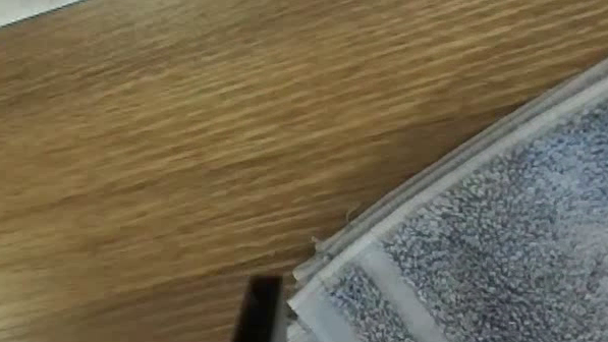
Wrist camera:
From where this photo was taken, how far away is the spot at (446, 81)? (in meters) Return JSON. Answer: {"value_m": 0.275}
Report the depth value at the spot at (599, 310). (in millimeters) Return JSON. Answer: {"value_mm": 267}
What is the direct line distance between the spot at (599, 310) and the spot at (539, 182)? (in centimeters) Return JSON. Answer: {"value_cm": 5.4}
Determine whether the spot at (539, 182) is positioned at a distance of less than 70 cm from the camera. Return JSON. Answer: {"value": true}
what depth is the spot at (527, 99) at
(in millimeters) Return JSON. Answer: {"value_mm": 272}
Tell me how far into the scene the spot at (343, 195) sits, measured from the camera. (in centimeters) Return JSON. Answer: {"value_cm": 28.9}
